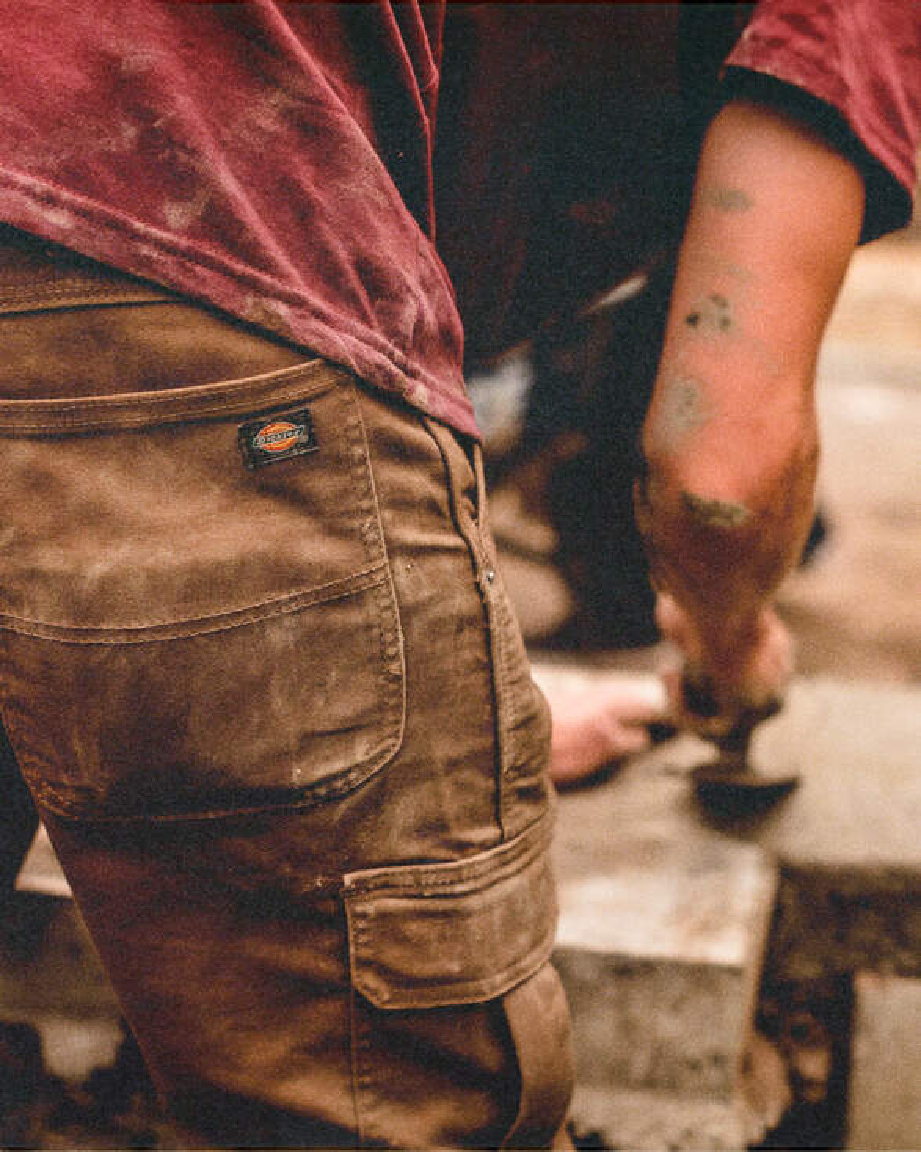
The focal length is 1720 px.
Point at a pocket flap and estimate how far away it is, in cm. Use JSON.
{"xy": [452, 925], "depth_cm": 111.7}
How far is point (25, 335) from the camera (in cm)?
102.1
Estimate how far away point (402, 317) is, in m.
1.074
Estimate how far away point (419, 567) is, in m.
1.088
